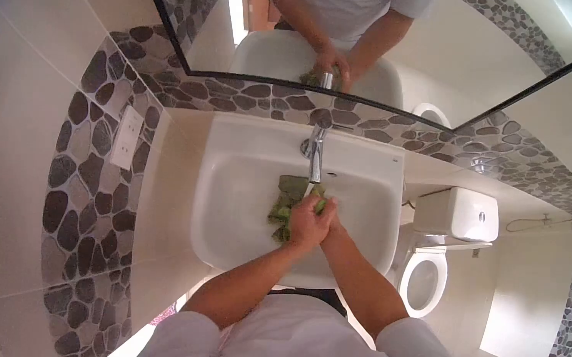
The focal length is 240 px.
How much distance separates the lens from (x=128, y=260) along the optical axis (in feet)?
1.402

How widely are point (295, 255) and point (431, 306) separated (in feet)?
3.550

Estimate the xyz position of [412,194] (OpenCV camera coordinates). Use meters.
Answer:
(0.729, 0.087, 1.219)

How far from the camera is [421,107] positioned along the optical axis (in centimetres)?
120.2

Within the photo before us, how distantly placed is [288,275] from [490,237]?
3.174 feet

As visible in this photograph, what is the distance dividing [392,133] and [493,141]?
0.268 meters

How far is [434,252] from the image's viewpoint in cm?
102.3

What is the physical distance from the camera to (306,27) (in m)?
0.554

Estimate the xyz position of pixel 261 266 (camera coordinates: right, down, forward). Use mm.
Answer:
(-48, 169, 434)

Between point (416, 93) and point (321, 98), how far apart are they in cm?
174.6

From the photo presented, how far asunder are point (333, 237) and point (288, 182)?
0.633 feet

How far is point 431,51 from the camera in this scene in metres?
1.377

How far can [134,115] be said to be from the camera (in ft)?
1.331

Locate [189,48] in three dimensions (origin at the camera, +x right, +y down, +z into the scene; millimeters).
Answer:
(-281, -381, 571)

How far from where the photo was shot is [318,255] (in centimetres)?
45.6

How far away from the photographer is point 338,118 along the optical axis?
1.615 ft

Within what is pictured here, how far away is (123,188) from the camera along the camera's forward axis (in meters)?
0.415
